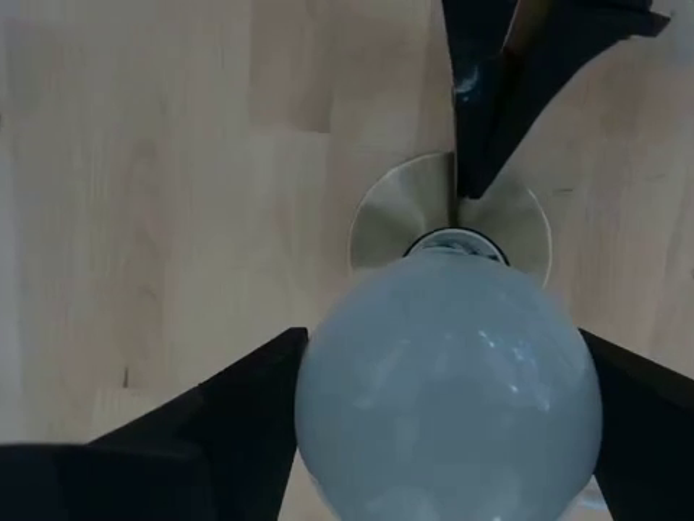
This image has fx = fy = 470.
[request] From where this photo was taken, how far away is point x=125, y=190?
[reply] Somewhere near 26.2 cm.
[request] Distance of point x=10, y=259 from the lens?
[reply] It's 28.1 cm away.
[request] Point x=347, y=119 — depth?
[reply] Maybe 23.5 cm.
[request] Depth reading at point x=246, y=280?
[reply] 25.8 cm.
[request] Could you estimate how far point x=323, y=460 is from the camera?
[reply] 8.2 cm.
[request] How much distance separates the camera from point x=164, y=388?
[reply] Roughly 27.8 cm.
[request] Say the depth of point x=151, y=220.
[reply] 26.2 cm from the camera.
